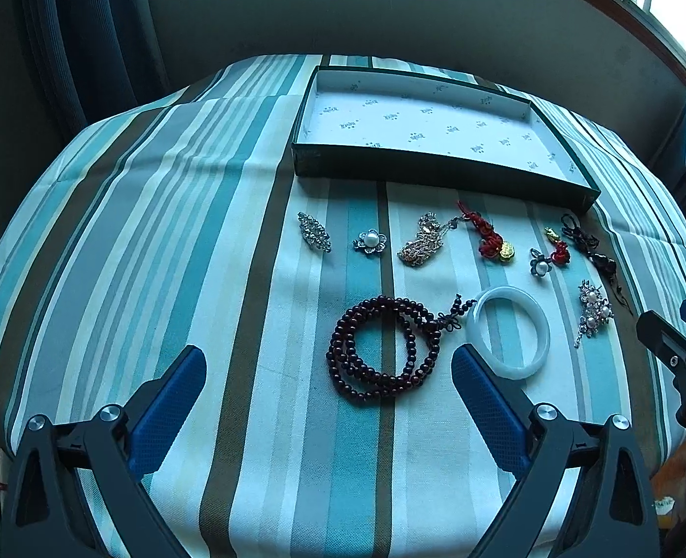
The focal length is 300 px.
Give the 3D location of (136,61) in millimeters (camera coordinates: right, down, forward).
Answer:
(-548, -578, 511)

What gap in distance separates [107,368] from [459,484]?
238 mm

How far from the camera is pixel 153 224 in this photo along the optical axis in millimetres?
225

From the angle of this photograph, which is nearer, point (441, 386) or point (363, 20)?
point (441, 386)

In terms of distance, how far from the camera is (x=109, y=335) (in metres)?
0.17

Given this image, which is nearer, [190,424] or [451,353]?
[190,424]

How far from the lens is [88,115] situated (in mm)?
487

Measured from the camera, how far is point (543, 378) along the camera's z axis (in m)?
0.17

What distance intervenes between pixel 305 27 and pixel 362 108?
0.54 m

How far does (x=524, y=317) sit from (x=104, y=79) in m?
0.93

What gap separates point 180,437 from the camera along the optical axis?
5.62 inches

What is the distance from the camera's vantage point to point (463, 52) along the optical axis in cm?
62.7

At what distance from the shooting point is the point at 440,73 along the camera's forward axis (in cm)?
44.8

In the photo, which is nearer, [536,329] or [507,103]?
[536,329]

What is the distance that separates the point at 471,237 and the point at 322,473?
0.669 feet

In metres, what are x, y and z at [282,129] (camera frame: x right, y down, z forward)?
(-0.067, -0.165, 0.303)

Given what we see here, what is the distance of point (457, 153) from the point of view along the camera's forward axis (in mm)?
293

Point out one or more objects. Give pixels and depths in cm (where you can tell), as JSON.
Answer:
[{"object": "striped cloth", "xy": [172, 242], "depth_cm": 21.6}, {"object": "white bangle", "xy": [510, 334]}, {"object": "open shallow box", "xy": [429, 171], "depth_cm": 24.4}, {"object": "dark red bead bracelet", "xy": [379, 346]}]
